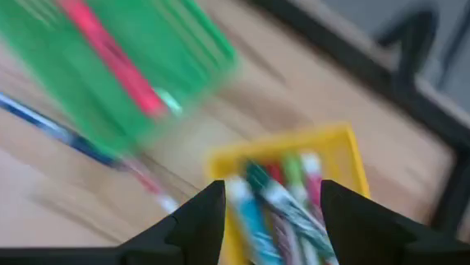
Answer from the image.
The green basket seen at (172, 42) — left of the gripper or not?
yes
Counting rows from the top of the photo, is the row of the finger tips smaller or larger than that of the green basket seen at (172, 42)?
larger
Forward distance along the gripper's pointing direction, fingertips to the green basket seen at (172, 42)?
approximately 6.2 inches
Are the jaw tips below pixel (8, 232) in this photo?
no
